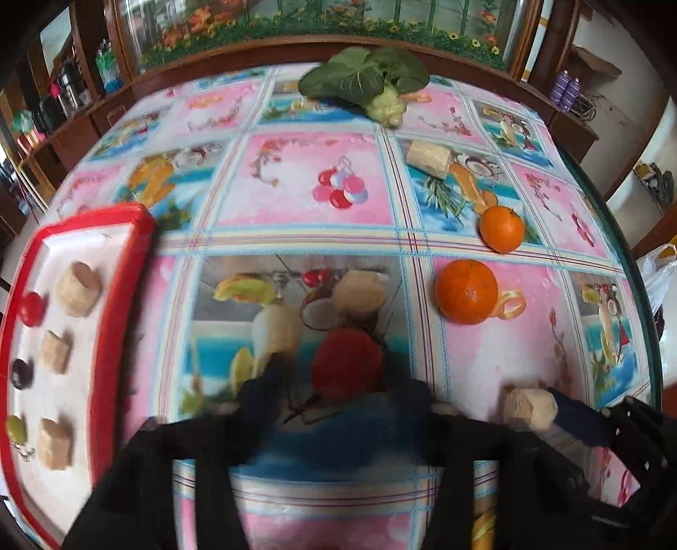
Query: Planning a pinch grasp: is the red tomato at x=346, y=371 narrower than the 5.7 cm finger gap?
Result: yes
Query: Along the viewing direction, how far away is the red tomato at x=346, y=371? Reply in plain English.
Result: The estimated depth of the red tomato at x=346, y=371 from the camera is 10.1 cm.
